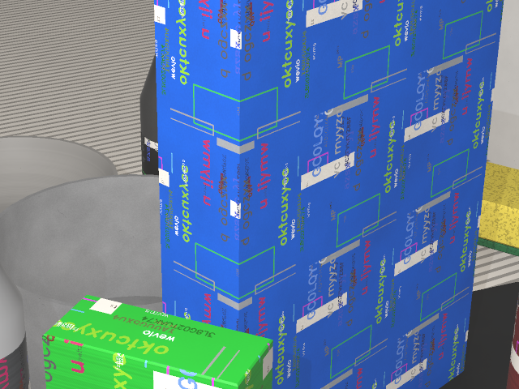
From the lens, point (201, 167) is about 539mm away.
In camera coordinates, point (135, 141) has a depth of 1068mm.
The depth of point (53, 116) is 1119mm.
